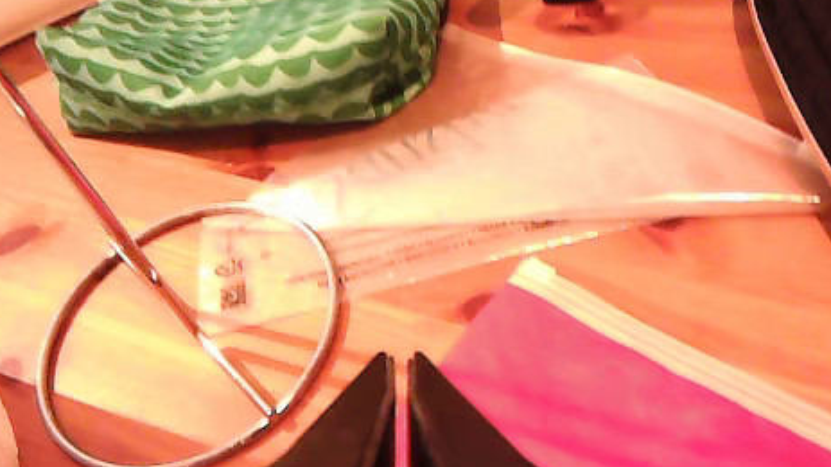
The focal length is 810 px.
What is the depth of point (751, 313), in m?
0.298
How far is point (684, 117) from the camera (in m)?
0.366
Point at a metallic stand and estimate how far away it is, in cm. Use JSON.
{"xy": [126, 248], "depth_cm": 31.9}
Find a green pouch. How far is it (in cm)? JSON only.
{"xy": [322, 33], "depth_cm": 38.7}
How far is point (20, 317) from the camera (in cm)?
38.5
